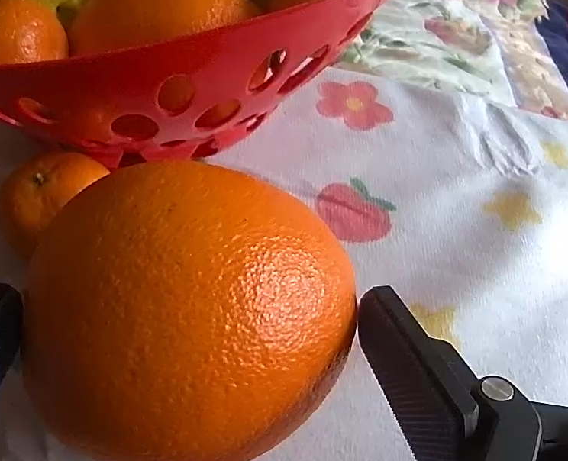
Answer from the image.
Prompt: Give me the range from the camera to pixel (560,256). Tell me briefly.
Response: Measured from the camera, pixel (560,256) is 0.198 m away.

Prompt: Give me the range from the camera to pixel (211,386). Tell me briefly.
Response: Measured from the camera, pixel (211,386) is 0.081 m away.

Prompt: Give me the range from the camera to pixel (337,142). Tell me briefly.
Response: Measured from the camera, pixel (337,142) is 0.228 m away.

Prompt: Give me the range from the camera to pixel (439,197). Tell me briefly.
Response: Measured from the camera, pixel (439,197) is 0.213 m away.

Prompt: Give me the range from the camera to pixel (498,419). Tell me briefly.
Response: Measured from the camera, pixel (498,419) is 0.069 m away.

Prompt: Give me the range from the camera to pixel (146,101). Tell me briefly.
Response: Measured from the camera, pixel (146,101) is 0.121 m away.

